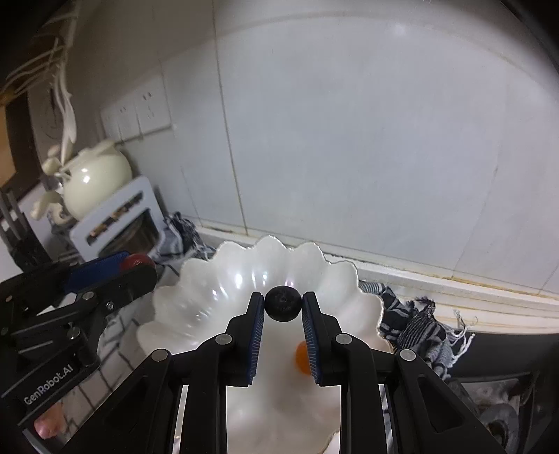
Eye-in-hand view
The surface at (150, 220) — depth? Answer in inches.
14.5
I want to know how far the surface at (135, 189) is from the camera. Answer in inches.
12.1
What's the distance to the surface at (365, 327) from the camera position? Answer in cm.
22.0
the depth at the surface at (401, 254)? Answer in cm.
26.8
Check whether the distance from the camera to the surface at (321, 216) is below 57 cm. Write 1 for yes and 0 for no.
1
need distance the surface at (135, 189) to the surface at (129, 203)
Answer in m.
0.028
